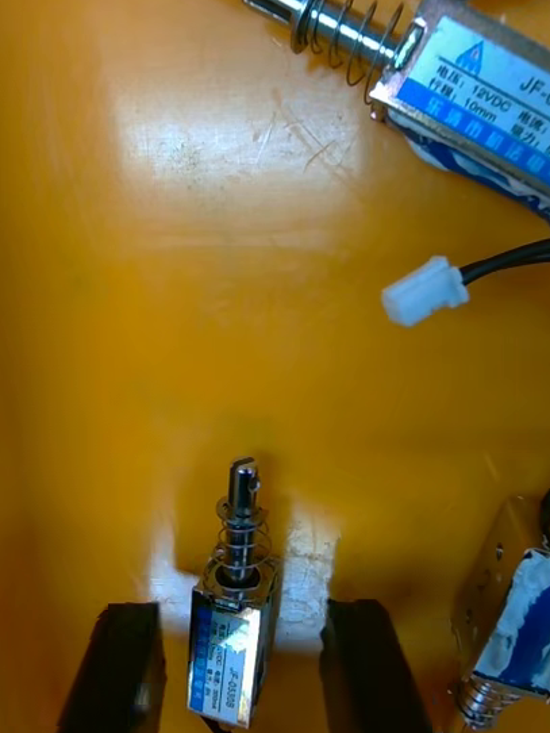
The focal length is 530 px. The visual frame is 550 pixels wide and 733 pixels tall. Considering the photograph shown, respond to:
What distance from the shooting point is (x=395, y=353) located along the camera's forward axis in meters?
0.091

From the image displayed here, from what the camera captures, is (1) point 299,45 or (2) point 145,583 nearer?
(1) point 299,45

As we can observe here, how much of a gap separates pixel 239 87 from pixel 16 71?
4.0 cm

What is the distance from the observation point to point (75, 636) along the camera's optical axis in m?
0.124

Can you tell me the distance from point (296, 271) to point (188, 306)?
21 mm

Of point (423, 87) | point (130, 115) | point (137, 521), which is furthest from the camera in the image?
point (137, 521)

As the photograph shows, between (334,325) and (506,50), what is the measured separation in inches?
1.76

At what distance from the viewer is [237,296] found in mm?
93

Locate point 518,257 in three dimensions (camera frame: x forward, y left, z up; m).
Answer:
(0.066, -0.030, 0.013)

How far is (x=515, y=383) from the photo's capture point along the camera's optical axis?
88mm

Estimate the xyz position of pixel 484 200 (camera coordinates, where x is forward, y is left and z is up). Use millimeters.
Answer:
(82, -32, 25)

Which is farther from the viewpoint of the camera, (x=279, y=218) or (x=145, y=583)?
(x=145, y=583)

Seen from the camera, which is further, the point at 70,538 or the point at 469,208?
the point at 70,538

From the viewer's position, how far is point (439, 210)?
0.083m

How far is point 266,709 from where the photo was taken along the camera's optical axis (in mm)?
118

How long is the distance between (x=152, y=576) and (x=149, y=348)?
5.2 centimetres

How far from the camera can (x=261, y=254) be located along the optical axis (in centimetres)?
9.0

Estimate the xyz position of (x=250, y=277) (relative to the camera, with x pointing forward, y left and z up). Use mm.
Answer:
(92, 4, 15)

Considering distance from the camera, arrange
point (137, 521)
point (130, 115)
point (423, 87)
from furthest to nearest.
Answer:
point (137, 521) → point (130, 115) → point (423, 87)

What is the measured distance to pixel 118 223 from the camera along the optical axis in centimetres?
9.3

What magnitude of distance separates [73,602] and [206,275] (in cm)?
8.4

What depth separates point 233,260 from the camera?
0.091 metres

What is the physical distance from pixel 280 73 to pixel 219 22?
0.041ft
